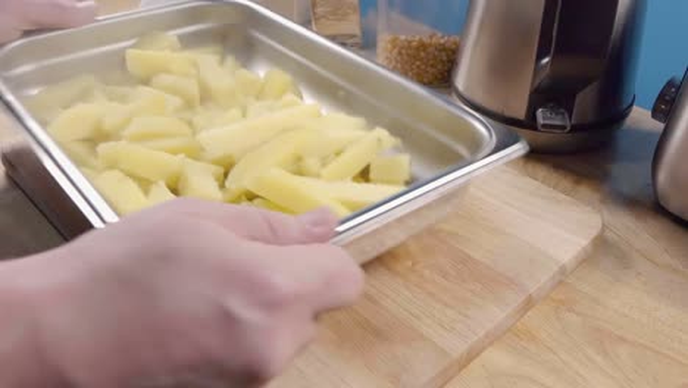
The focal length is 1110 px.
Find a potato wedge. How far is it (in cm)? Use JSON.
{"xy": [253, 133], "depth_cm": 59.6}
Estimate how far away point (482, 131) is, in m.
0.581
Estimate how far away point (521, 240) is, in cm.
58.5
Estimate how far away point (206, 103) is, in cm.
65.7
